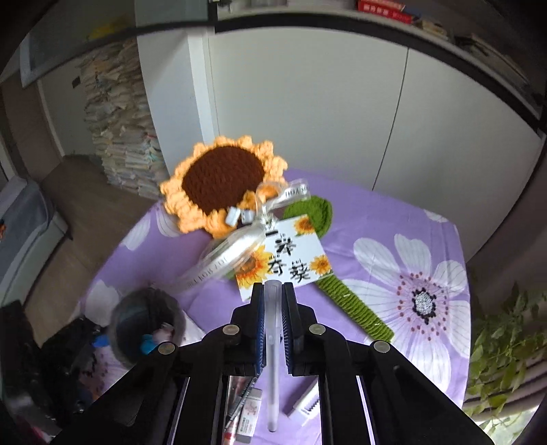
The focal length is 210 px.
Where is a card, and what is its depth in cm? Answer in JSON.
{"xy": [291, 254], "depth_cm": 24.7}
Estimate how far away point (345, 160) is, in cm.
54.9
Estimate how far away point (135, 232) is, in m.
0.308
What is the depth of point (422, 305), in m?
0.223
